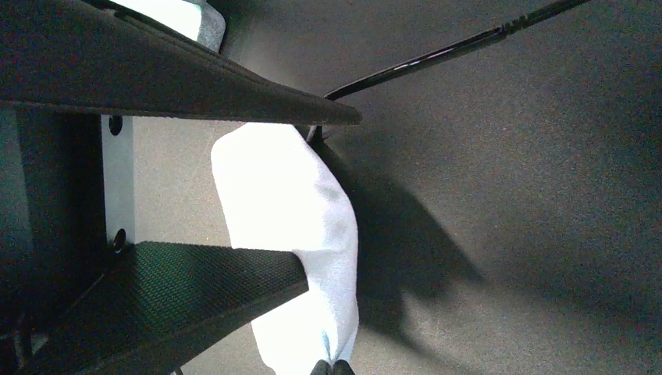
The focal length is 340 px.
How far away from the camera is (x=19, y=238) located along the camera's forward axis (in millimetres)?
70

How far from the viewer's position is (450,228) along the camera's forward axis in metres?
0.13

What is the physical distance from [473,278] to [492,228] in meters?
0.02

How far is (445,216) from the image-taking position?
0.13 m

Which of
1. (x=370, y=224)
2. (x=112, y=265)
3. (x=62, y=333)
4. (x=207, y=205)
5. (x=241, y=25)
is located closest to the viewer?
(x=62, y=333)

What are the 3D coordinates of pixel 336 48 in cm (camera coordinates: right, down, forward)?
(0.4, -6.1, 14.8)

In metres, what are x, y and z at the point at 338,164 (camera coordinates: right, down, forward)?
(0.005, -0.011, 0.154)

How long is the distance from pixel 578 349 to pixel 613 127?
70mm

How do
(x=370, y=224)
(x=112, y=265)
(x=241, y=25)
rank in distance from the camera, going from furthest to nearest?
(x=241, y=25) → (x=370, y=224) → (x=112, y=265)

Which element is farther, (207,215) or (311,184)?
(207,215)

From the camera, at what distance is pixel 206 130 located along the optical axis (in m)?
0.21

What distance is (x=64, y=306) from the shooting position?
82 mm

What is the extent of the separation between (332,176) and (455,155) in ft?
0.17

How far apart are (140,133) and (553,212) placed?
27.0 cm

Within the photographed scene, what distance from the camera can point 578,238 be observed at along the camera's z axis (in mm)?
104

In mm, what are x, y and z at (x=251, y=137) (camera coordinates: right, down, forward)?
(-38, -26, 170)

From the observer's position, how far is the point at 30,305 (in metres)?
0.07

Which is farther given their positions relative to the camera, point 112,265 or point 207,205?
point 207,205

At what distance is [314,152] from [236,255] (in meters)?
0.06

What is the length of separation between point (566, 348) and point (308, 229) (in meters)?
0.10

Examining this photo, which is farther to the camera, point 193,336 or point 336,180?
point 336,180

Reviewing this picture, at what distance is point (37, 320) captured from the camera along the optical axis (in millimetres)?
76

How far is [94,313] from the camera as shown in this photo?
79mm
